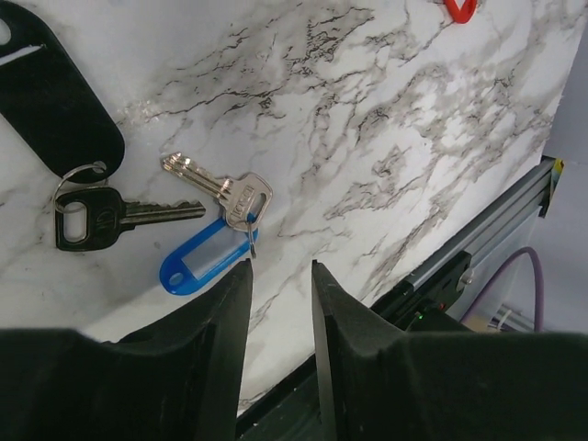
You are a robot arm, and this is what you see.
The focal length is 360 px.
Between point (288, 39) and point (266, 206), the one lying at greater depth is point (266, 206).
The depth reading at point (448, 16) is 0.195 meters.
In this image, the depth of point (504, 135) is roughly 0.318 meters.
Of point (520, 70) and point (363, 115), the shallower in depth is point (363, 115).
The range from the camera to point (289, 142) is 0.161 meters.
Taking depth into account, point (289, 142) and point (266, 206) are 0.031 meters apart.
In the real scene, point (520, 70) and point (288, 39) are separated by 0.235 meters, point to point.
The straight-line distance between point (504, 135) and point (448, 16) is 0.164 meters.
